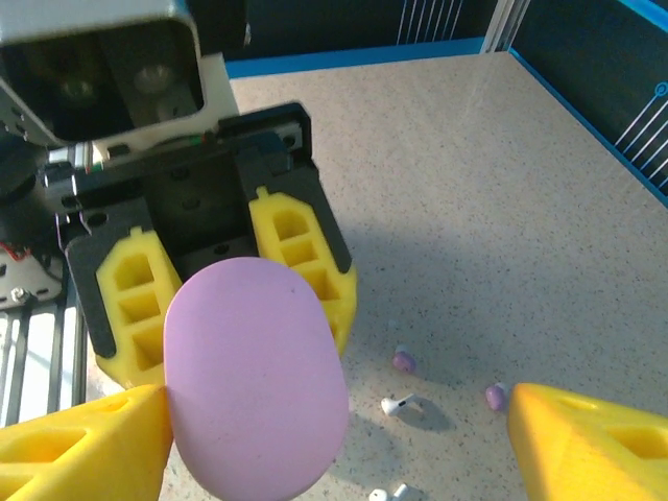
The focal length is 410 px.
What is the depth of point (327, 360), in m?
0.099
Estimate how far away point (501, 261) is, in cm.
46.3
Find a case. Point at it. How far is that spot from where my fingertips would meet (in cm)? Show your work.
Where the fingertips would meet: pixel (341, 406), depth ≈ 9.3 cm
Case: pixel (256, 377), depth ≈ 9.4 cm
Ahead = object depth - fingertip depth = 9.4 - 9.3 = 0.1 cm
Right of the fingertips ≈ -2.0 cm
Down from the fingertips ≈ -0.6 cm
Straight-line distance = sqrt(ahead^2 + right^2 + down^2) = sqrt(0.1^2 + (-2.0)^2 + (-0.6)^2) = 2.1 cm
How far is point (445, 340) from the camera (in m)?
0.401
